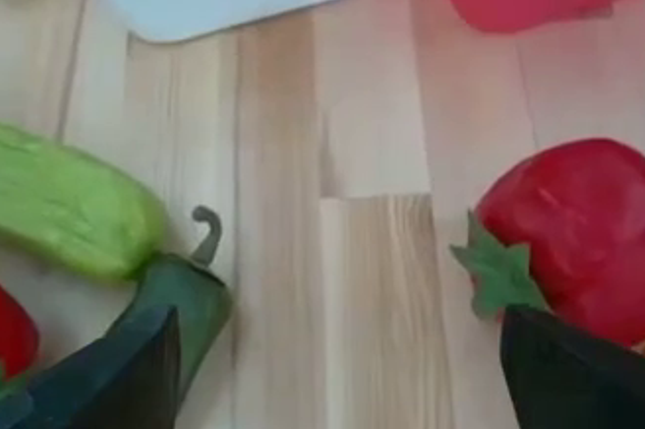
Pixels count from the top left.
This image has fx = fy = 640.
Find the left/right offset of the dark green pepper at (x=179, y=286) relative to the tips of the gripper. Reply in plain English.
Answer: The sideways correction needed to align the end effector with the dark green pepper at (x=179, y=286) is 45 mm to the left.
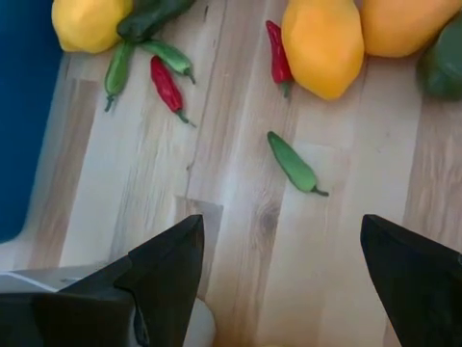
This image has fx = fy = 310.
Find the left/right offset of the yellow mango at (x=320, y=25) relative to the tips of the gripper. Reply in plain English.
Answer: The sideways correction needed to align the end effector with the yellow mango at (x=320, y=25) is 32 mm to the right.
